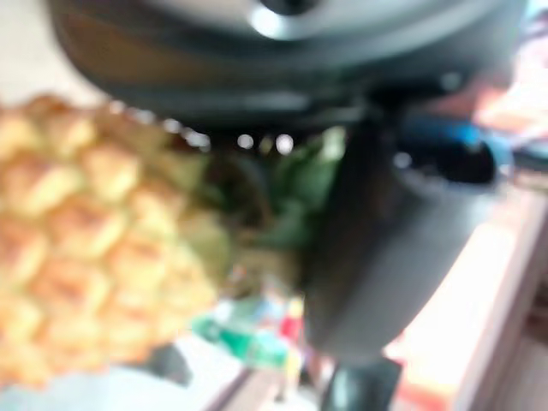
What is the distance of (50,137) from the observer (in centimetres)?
6.5

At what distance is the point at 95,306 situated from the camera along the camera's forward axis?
74mm

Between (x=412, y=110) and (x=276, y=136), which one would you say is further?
(x=276, y=136)

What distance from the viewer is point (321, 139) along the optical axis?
0.264ft

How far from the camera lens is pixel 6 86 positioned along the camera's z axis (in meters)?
0.16

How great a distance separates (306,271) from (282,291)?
0.54 inches

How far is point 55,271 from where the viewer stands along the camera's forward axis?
6.6cm

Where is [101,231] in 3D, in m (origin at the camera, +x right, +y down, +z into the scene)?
(-0.047, 0.004, 0.067)

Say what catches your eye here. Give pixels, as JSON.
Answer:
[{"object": "scaly skin", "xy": [77, 249]}]

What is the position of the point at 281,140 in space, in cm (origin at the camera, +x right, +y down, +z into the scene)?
(-0.2, -2.4, 8.3)

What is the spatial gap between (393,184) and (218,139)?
0.192 feet

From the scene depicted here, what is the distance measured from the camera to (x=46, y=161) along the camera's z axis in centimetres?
6.4

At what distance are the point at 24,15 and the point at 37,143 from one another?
0.16 metres

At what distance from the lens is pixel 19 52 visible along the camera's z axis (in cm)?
15.6

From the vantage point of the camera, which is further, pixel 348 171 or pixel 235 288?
pixel 235 288

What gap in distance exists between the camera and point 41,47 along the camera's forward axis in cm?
16.2

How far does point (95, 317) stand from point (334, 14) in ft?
0.31
